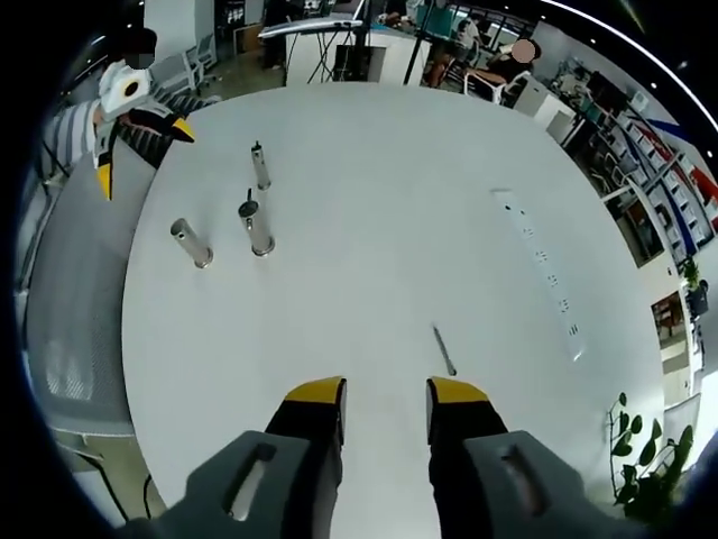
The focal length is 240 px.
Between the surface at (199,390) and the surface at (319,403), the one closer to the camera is the surface at (319,403).
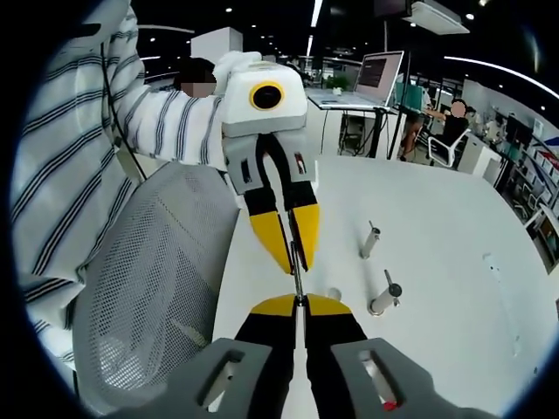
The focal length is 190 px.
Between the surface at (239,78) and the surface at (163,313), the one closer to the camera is the surface at (239,78).
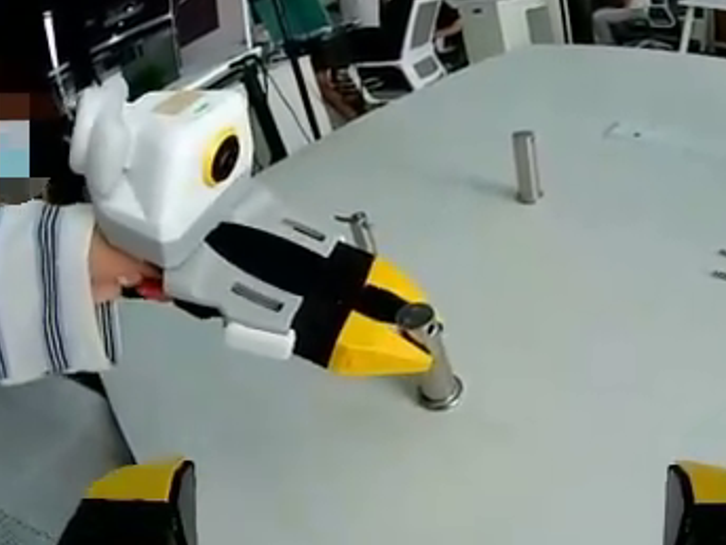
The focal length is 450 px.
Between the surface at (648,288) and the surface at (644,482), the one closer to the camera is the surface at (644,482).
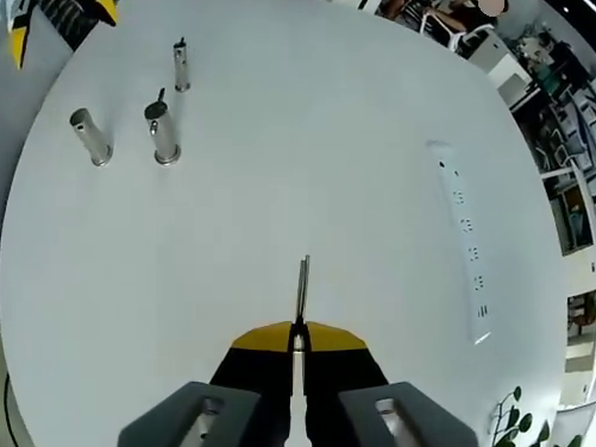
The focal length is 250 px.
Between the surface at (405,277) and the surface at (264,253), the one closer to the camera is the surface at (264,253).
